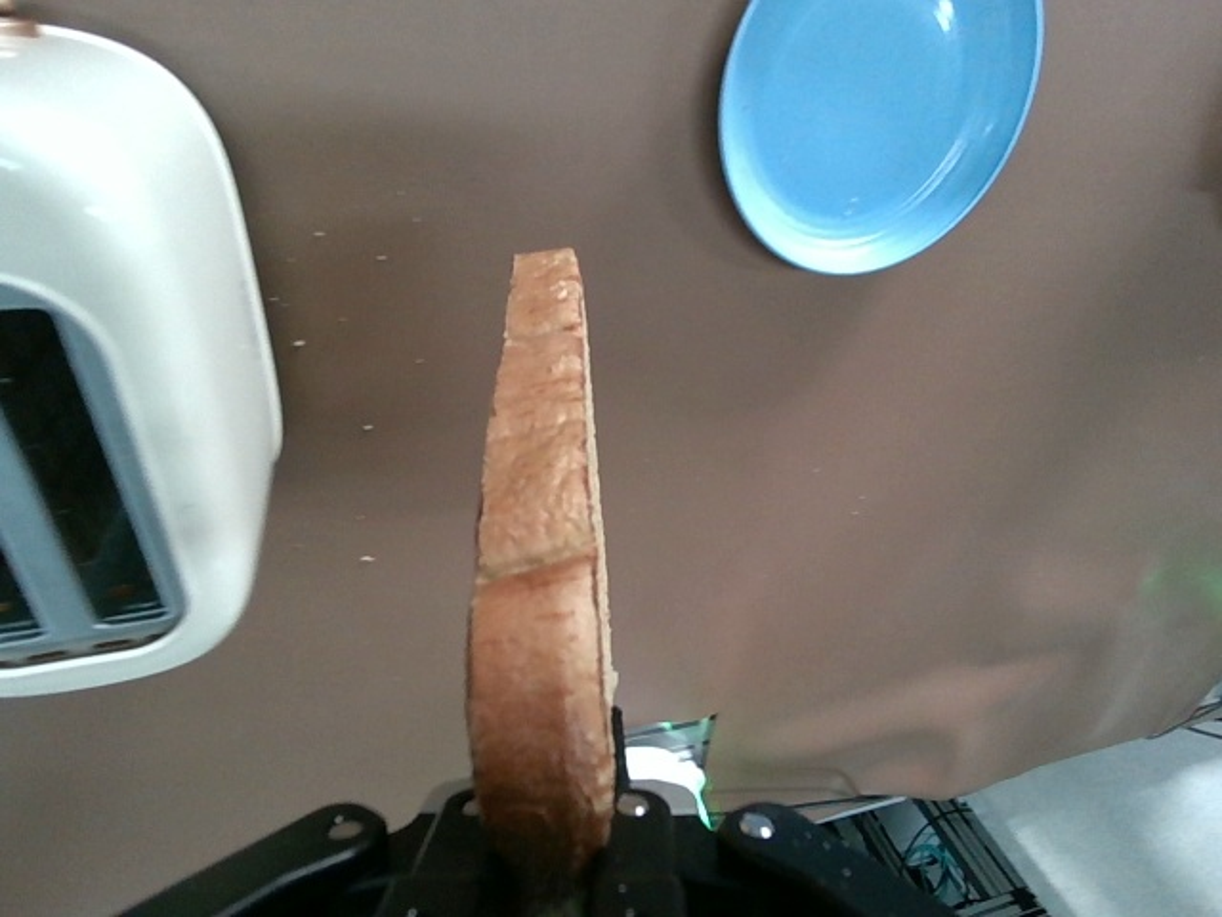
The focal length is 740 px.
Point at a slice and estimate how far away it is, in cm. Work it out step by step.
Location: (541, 679)
Endpoints: (478, 571), (604, 571)
Apparent size = 604 - 478 = 126 px
Real size ≈ 1.8 cm
Depth = focal length * real size / apparent size = 740 * 1.8 / 126 = 10.6 cm
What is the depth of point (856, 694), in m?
0.774
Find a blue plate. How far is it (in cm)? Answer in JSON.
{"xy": [875, 113], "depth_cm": 43.2}
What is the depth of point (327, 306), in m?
0.402
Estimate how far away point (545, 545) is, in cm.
11.1
